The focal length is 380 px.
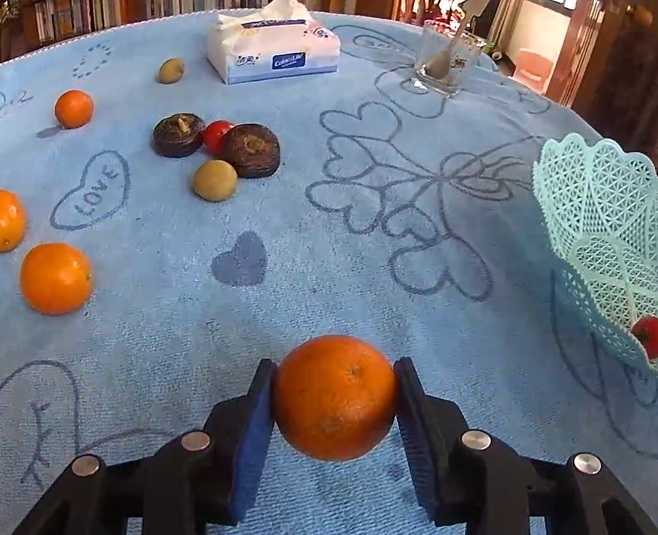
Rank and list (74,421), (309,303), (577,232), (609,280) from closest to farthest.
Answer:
(74,421), (309,303), (609,280), (577,232)

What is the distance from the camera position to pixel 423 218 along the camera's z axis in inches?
9.13

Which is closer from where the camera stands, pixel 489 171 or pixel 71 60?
pixel 489 171

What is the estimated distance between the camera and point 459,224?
23.4cm

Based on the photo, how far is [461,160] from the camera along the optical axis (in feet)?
0.95

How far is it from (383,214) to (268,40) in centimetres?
22.8

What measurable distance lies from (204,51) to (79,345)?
1.222ft

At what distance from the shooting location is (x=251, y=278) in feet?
0.63

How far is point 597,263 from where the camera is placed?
223 millimetres

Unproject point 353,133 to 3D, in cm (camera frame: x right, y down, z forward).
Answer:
(1.9, -10.6, 28.8)

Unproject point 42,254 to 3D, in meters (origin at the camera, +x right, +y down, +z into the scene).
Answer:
(-0.142, -0.007, 0.148)

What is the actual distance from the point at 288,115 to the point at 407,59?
0.23m

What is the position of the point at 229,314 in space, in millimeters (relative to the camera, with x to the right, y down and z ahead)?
(-48, 22, 176)

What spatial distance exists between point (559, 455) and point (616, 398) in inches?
2.35

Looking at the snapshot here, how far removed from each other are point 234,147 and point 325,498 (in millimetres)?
202

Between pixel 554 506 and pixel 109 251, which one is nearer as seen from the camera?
pixel 554 506

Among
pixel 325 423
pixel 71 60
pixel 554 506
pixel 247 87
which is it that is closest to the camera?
pixel 554 506

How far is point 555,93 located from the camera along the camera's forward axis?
3.911ft

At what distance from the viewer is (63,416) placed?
0.421 feet

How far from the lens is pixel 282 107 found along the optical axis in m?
0.30

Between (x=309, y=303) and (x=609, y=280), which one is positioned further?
(x=609, y=280)

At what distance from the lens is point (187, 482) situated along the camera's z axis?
0.06m

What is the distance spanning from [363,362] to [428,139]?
0.25 m
